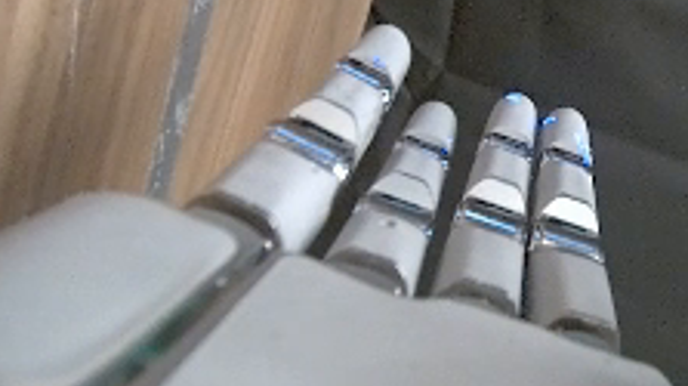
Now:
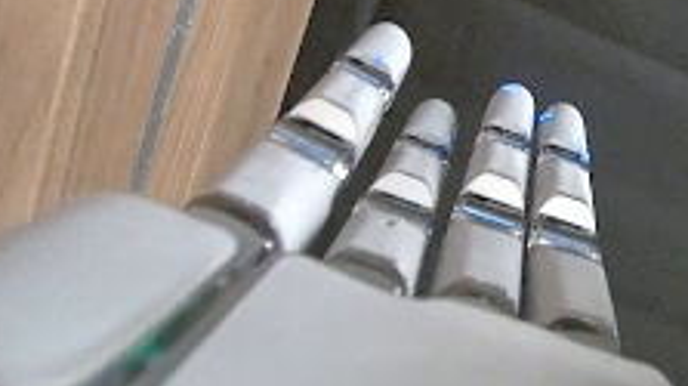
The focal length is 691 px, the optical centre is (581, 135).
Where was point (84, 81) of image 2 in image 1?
out of view
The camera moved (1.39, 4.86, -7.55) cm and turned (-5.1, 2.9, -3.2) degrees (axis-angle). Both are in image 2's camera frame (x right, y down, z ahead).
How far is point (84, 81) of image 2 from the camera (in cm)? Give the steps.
Same point in image 1: out of view, so can't triangulate
Depth ≈ 26.9 cm
